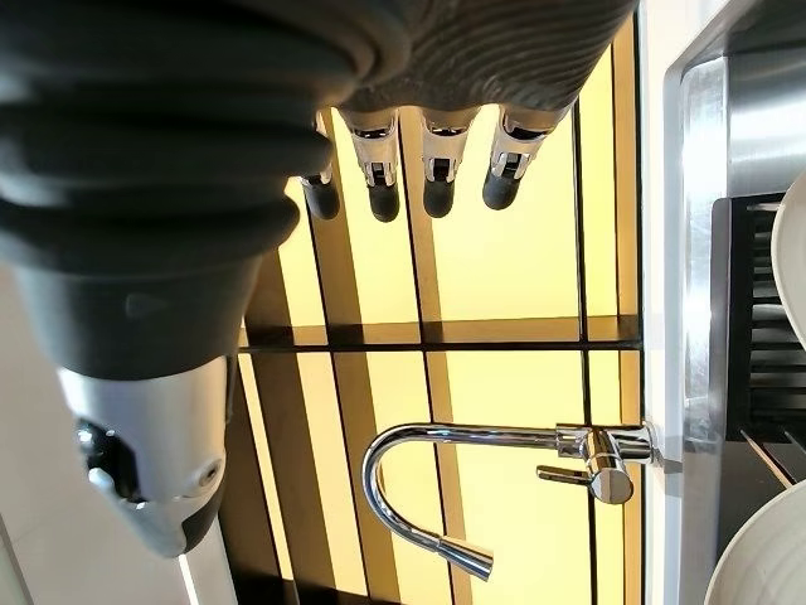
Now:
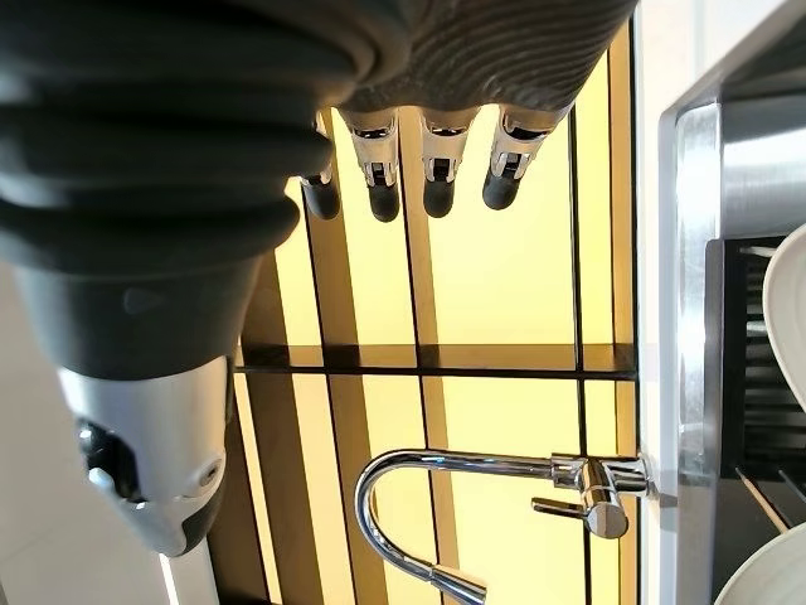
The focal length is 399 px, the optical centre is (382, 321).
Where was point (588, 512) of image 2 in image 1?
[593, 478]
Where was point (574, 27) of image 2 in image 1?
on the gripper
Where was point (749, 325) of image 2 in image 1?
[756, 286]
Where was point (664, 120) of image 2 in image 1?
[669, 77]
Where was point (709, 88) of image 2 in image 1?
[715, 40]
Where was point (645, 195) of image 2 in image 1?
[651, 159]
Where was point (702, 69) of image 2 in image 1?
[707, 18]
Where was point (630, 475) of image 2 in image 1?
[634, 443]
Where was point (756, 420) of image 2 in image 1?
[762, 383]
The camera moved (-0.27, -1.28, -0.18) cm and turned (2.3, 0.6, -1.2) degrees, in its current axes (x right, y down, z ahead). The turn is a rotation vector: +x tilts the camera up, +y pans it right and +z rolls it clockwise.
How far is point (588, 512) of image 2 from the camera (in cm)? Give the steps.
In image 1: (593, 478)
Lens distortion: small
Corrected for the turn = (593, 478) rotated by (-2.3, -0.6, 1.2) degrees = (588, 500)
Shift in y = 500 − 512 = -12 px
Pixels from centre = 500 − 321 = 179 px
Depth = (focal length × move down − pixels from centre × move ahead) ÷ shift = (399 × (-1.28) − 179 × (-0.18)) ÷ (-12) = (-510.72 − (-32.22)) ÷ (-12) = -478.5 ÷ (-12) = 39.9 cm
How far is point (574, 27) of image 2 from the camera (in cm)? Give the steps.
In image 1: it moves with the camera, so can't triangulate
Depth by eye ≈ 7.1 cm
